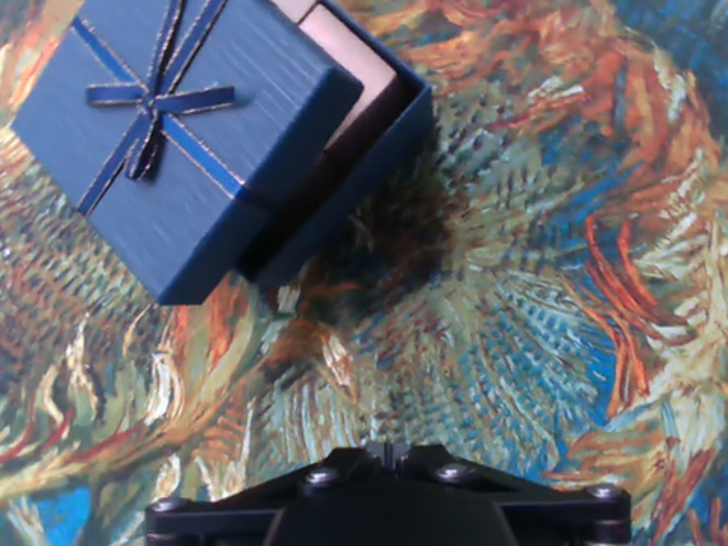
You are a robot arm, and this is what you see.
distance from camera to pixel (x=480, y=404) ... 16.7 inches
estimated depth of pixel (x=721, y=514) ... 15.9 inches
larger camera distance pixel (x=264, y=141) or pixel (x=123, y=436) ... pixel (x=123, y=436)
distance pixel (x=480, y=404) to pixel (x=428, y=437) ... 1.5 inches
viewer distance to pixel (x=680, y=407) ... 16.1 inches
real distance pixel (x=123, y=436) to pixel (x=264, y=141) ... 9.2 inches
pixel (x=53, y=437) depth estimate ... 18.1 inches
